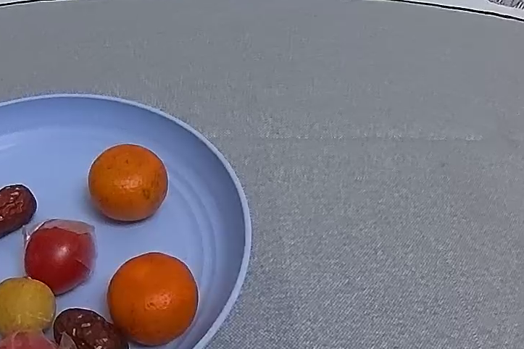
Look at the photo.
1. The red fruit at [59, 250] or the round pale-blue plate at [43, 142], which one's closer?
the red fruit
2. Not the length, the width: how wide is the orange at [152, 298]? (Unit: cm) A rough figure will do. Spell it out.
four centimetres
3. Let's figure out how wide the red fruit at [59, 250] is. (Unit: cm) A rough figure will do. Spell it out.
three centimetres
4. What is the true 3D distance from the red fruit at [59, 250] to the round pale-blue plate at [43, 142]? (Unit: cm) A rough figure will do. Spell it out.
ten centimetres
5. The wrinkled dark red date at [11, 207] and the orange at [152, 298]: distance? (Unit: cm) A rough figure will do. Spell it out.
nine centimetres
